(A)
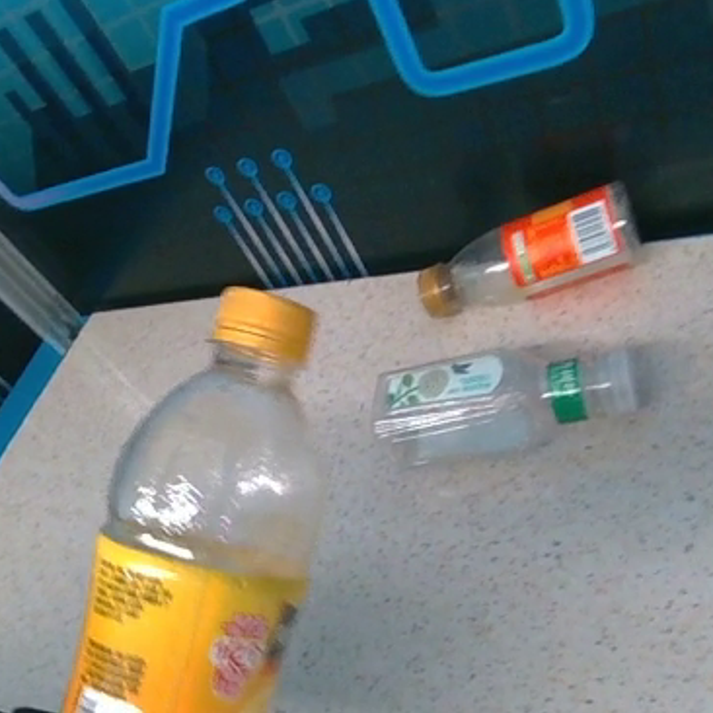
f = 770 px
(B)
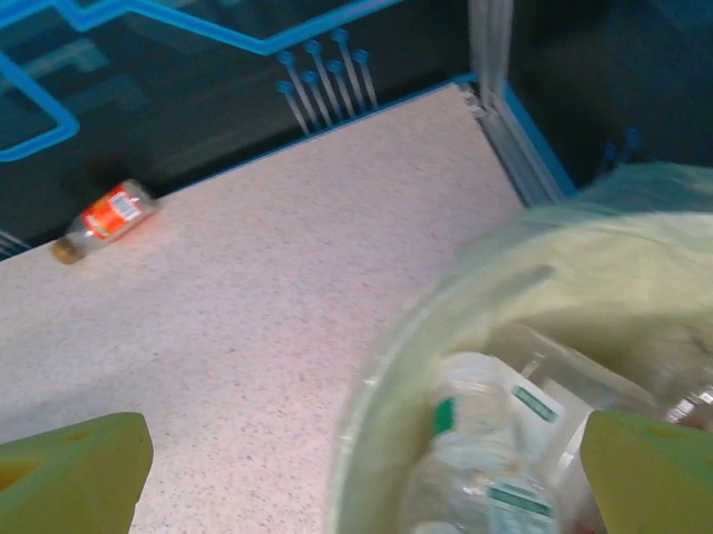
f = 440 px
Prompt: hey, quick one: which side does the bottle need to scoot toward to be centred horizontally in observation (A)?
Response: left

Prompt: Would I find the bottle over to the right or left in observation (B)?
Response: left

